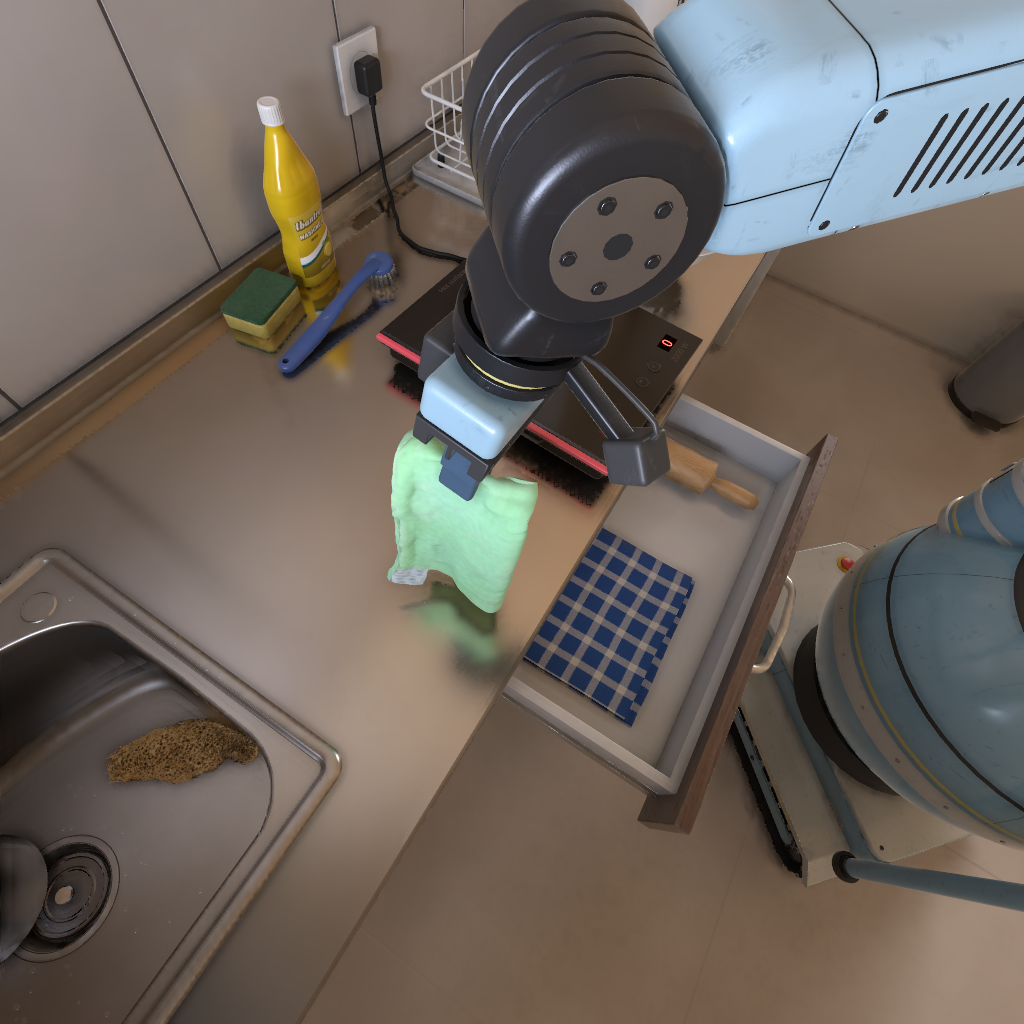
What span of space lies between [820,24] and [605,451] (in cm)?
16.5

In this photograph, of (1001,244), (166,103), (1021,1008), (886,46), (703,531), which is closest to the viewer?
(886,46)

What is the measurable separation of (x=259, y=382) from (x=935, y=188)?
705 millimetres

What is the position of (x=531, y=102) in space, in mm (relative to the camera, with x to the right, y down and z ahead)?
(6, -127, 166)

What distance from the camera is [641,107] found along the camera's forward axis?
5.97 inches

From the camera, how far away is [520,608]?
589 millimetres

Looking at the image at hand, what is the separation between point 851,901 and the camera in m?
1.171

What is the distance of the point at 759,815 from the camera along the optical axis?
4.054ft

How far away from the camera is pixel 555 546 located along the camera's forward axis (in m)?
0.628

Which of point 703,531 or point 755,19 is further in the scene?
point 703,531

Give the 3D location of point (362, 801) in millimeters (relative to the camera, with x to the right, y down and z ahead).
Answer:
(-137, 265, 489)

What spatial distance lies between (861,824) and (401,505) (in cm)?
118.0

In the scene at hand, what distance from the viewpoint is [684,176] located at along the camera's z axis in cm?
16.7

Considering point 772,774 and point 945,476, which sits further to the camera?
point 945,476

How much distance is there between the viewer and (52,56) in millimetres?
484

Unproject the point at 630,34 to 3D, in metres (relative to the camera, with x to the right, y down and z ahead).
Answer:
(0.038, -0.152, 0.170)

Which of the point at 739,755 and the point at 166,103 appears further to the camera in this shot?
the point at 739,755

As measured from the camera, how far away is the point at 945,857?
122.8 cm

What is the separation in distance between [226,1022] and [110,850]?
1.013ft

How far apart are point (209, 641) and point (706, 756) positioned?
53.4 cm

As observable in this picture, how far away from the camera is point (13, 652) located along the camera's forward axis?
1.750ft

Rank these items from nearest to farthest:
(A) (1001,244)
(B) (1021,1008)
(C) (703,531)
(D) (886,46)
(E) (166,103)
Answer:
(D) (886,46), (E) (166,103), (C) (703,531), (B) (1021,1008), (A) (1001,244)

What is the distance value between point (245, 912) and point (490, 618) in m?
0.324
